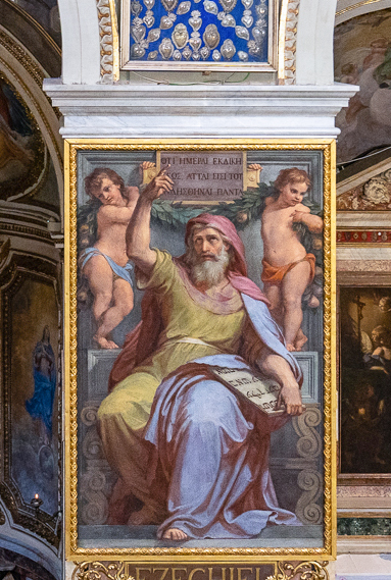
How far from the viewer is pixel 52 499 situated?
10.4m

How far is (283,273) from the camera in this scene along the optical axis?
5.24 meters

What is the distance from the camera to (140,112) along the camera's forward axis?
5225 millimetres

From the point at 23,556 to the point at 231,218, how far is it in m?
7.13

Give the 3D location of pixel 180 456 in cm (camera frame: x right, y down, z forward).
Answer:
(-9, 102, 520)

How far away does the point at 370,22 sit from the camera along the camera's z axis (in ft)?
29.3

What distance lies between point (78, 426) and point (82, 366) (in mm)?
368

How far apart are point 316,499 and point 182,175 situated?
2154 millimetres

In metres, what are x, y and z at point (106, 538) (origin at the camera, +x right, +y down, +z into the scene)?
(-0.54, 1.52, 5.18)

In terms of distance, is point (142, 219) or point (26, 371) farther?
point (26, 371)

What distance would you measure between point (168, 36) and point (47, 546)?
712 centimetres

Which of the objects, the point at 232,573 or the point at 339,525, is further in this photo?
the point at 339,525

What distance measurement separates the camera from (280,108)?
523cm

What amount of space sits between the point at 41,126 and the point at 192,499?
519 centimetres

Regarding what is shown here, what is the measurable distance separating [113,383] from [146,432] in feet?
1.18

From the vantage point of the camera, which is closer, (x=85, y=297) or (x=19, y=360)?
(x=85, y=297)

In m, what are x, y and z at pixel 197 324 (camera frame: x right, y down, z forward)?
(0.01, 0.21, 5.23)

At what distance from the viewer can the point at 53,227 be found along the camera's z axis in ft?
28.9

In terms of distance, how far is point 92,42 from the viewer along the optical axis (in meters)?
5.25

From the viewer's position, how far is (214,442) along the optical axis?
5.21 metres

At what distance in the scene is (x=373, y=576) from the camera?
920 cm
